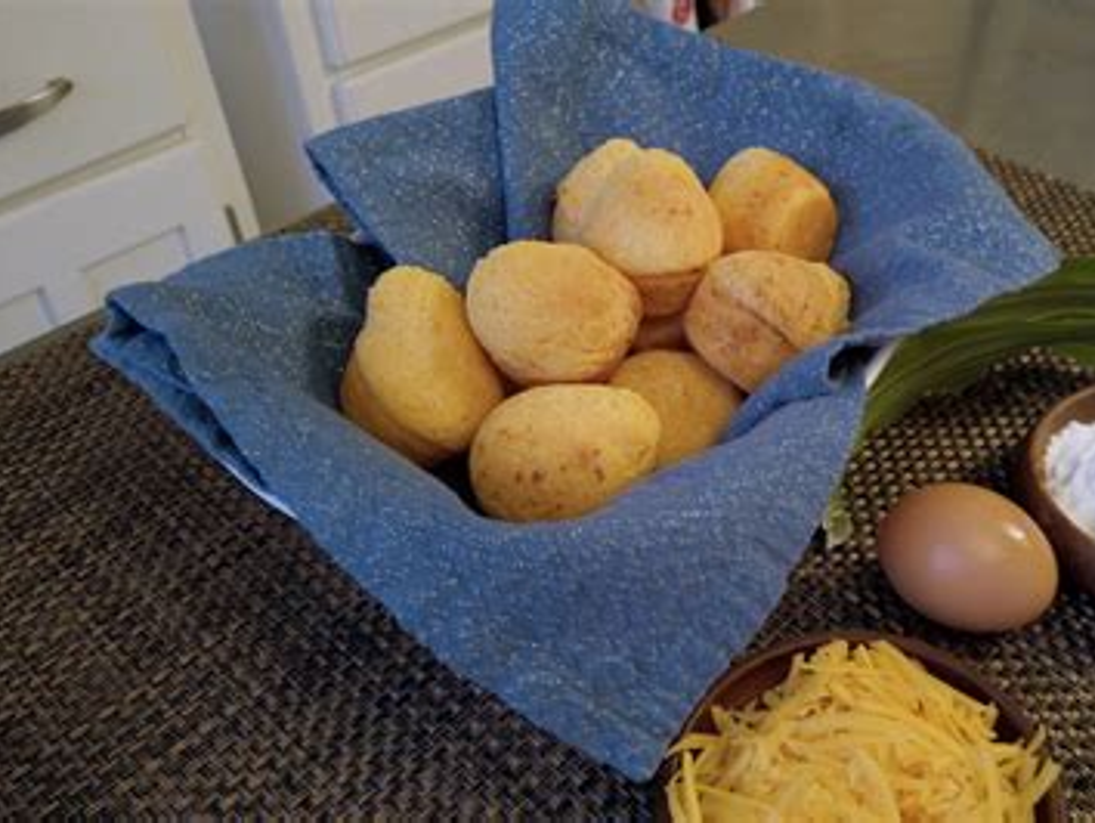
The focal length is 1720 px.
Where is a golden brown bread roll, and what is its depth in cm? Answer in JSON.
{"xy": [419, 369], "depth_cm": 51.3}
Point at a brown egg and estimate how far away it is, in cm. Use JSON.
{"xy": [966, 558], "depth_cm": 53.2}
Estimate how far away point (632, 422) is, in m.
0.50
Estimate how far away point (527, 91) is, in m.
0.60
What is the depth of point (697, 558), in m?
0.45
